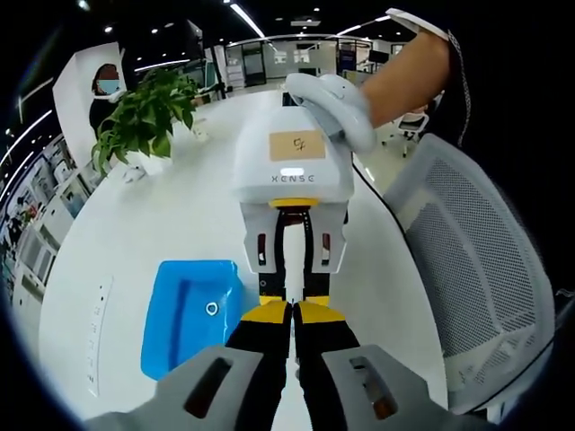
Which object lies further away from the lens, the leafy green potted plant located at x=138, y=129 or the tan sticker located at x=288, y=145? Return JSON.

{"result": "leafy green potted plant"}

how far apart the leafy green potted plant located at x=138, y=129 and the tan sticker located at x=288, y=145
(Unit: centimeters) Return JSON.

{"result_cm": 54}

